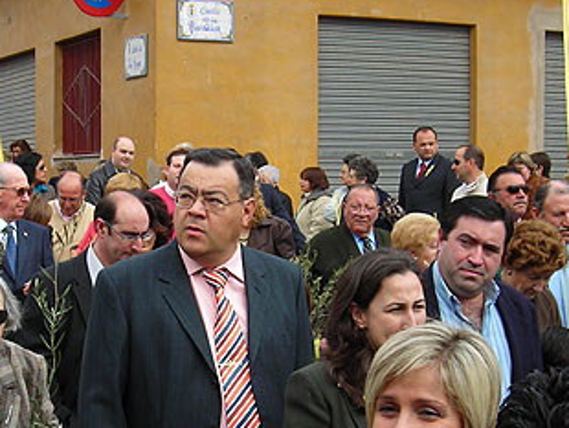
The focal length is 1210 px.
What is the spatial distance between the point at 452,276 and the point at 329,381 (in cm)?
153

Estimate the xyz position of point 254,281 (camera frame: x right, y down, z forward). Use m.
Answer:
(-0.11, 0.25, 4.42)

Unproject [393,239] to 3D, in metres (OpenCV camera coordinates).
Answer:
(0.64, 0.15, 7.21)

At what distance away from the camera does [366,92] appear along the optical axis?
1707 centimetres

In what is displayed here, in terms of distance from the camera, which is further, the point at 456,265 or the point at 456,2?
the point at 456,2

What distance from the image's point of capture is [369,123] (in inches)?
679

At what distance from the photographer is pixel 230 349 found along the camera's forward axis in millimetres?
4280

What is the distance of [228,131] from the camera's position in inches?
625

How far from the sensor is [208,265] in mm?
4372

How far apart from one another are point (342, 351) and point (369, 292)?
22 cm

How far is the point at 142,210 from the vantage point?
20.4 ft

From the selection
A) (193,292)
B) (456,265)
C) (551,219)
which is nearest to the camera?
(193,292)

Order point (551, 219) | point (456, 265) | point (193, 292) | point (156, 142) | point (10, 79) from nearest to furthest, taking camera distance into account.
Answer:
point (193, 292)
point (456, 265)
point (551, 219)
point (156, 142)
point (10, 79)

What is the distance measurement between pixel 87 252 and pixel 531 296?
2405 millimetres

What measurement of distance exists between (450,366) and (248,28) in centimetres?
1305

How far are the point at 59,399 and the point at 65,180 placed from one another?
4929mm

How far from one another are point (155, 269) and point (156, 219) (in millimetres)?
2781

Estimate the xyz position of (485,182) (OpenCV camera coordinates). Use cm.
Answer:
(198, -30, 1223)

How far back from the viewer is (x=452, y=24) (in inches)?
694

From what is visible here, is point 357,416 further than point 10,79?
No

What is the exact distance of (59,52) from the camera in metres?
18.8

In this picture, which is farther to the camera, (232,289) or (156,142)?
(156,142)

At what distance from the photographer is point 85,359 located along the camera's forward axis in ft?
14.1
